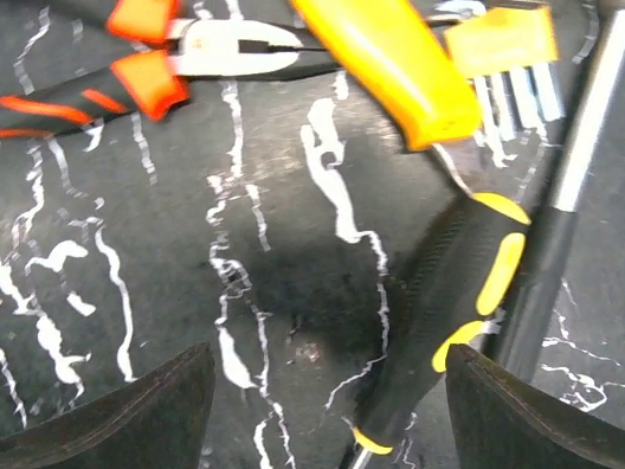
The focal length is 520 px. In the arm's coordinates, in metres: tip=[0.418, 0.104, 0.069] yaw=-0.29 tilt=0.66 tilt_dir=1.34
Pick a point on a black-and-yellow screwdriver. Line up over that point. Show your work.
Black-and-yellow screwdriver: at (449, 309)
Going straight down, the gripper lands at: (334, 310)
Error right in the picture ≈ 0.039 m
Error up in the picture ≈ 0.006 m
Picture right, in the arm's axes = (cos(yaw), sin(yaw)) = (cos(-0.29), sin(-0.29)) = (0.958, -0.286)
Picture up, in the arm's axes = (-sin(yaw), cos(yaw)) = (0.286, 0.958)
Move = error right * picture right + error up * picture up = 0.039 * (0.958, -0.286) + 0.006 * (0.286, 0.958) = (0.039, -0.005) m
Target = tip + move = (0.418, 0.104) + (0.039, -0.005) = (0.457, 0.099) m
Distance to move = sqrt(0.039^2 + (-0.005)^2) = 0.039 m
Lined up already (within 0.02 m)? 0.039 >= 0.02, so no
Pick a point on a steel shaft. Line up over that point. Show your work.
Steel shaft: at (566, 201)
Going straight down, the gripper lands at: (334, 310)
Error right in the picture ≈ 0.080 m
Error up in the picture ≈ 0.042 m
Picture right, in the arm's axes = (cos(yaw), sin(yaw)) = (cos(-0.29), sin(-0.29)) = (0.958, -0.286)
Picture up, in the arm's axes = (-sin(yaw), cos(yaw)) = (0.286, 0.958)
Move = error right * picture right + error up * picture up = 0.080 * (0.958, -0.286) + 0.042 * (0.286, 0.958) = (0.089, 0.017) m
Target = tip + move = (0.418, 0.104) + (0.089, 0.017) = (0.507, 0.121) m
Distance to move = sqrt(0.089^2 + 0.017^2) = 0.091 m
Lined up already (within 0.02 m)? 0.091 >= 0.02, so no
